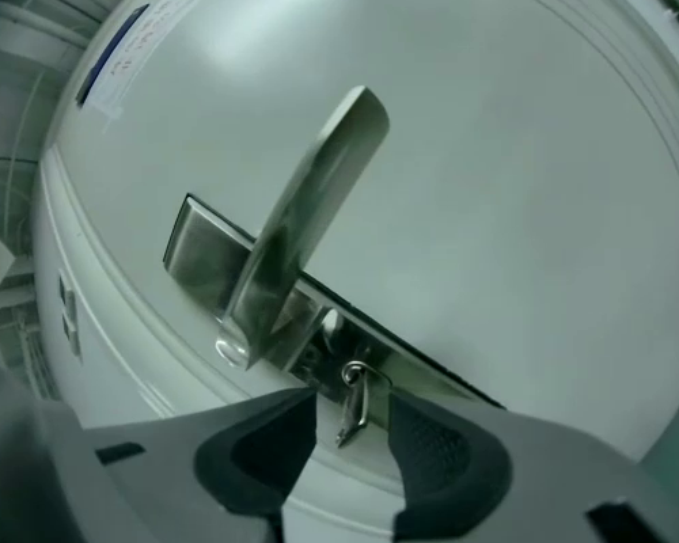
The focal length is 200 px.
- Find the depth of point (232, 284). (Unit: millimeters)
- 139 millimetres.
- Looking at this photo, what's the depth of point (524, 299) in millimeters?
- 112 millimetres.
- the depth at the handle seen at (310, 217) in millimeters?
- 73 millimetres.
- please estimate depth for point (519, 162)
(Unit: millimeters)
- 106 millimetres.
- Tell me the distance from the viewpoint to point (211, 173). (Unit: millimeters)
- 147 millimetres.
